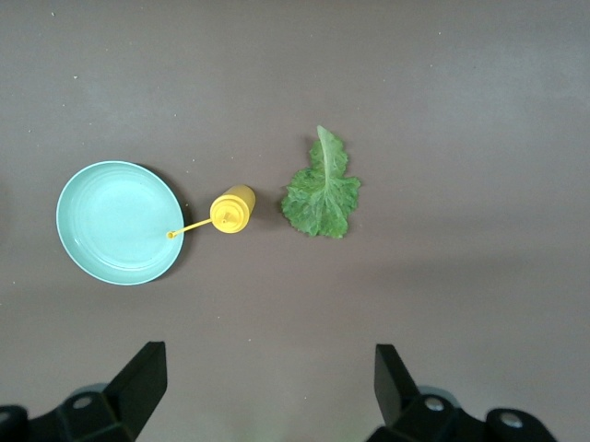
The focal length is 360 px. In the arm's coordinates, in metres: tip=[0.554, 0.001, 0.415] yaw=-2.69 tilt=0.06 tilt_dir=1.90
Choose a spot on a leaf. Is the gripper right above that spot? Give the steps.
Leaf: at (320, 200)
Where the gripper would land: (289, 215)
Gap right in the image ≈ 0.048 m
Gap up in the image ≈ 0.025 m
Image right, in the arm's axes = (cos(yaw), sin(yaw)) = (cos(-2.69), sin(-2.69)) = (-0.900, -0.436)
Image up, in the arm's axes = (-sin(yaw), cos(yaw)) = (0.436, -0.900)
Move = gap right · image right + gap up · image up = 0.048 · (-0.900, -0.436) + 0.025 · (0.436, -0.900) = (-0.032, -0.043) m
Target = tip + move = (0.554, 0.001) + (-0.032, -0.043) = (0.522, -0.042) m
Length of the move = √((-0.032)² + (-0.043)²) = 0.054 m
Lined up (within 0.02 m)? 0.054 ≥ 0.02, so no
